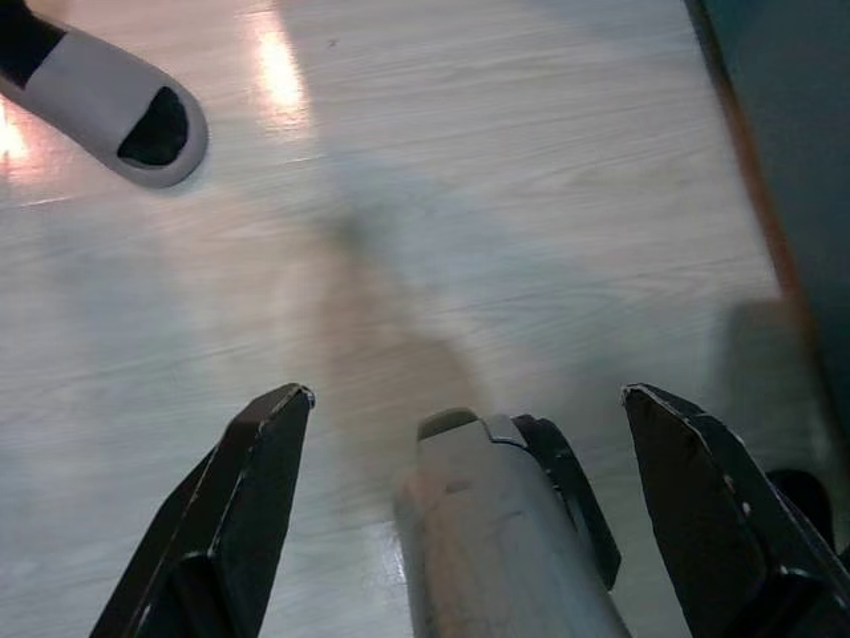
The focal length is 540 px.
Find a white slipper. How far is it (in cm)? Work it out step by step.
Location: (89, 89)
Edges: (82, 145), (141, 60)
Span in the image = sqrt((141 - 82)**2 + (145 - 60)**2) = 103 px
True span ~ 10.3 cm
Depth = focal length * true span / span in the image = 540 * 10.3 / 103 = 54.0 cm
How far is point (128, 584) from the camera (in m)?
0.064
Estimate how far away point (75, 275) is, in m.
0.531
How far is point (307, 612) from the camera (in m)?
0.494
